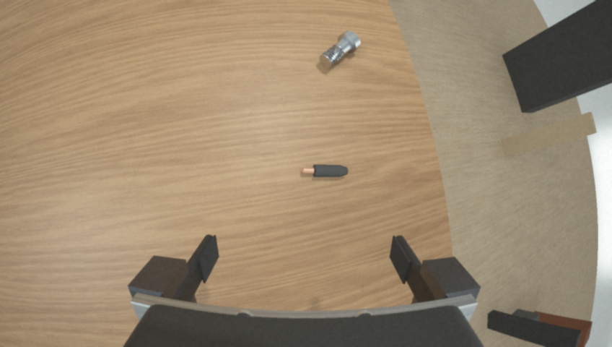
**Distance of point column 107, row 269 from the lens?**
About 18.3 centimeters.

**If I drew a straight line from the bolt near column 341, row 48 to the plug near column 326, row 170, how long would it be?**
approx 12.9 centimeters

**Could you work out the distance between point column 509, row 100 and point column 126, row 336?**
Around 235.2 centimeters, point to point.

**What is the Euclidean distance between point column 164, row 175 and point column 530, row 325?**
175.7 centimeters or so.

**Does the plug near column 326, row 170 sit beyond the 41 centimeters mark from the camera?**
no

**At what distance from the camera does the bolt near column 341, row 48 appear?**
25.3 centimeters or so.

